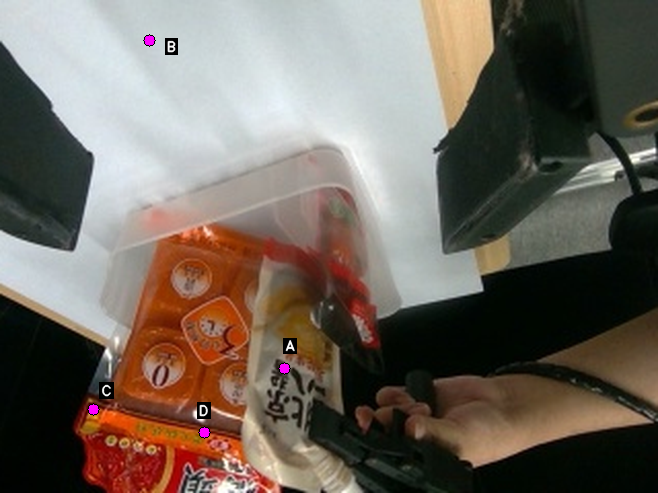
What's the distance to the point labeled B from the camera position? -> 27.7 centimeters
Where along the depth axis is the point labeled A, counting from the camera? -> 27.7 centimeters
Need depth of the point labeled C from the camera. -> 36.8 centimeters
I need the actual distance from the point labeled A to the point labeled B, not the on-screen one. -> 22.4 centimeters
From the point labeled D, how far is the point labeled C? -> 9.6 centimeters
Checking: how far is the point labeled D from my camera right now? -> 38.0 centimeters
